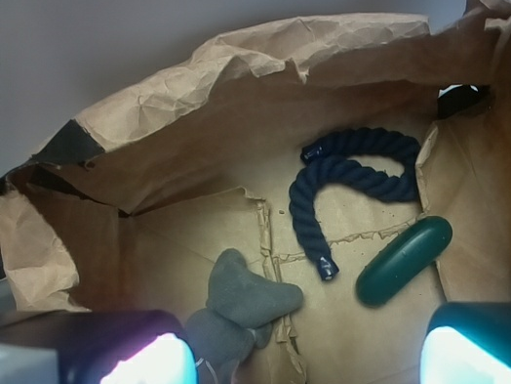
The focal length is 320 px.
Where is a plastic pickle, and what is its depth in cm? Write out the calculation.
Position in the image: (403, 262)
Endpoints: (358, 299), (447, 221)
Size in pixels = sqrt((447 - 358)^2 + (299 - 221)^2) = 118 px
Physical size ≈ 7.2 cm
Depth = focal length * physical size / size in pixels = 320 * 7.2 / 118 = 19.5 cm
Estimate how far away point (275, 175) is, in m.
0.228
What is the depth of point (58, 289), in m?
0.107
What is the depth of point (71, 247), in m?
0.160
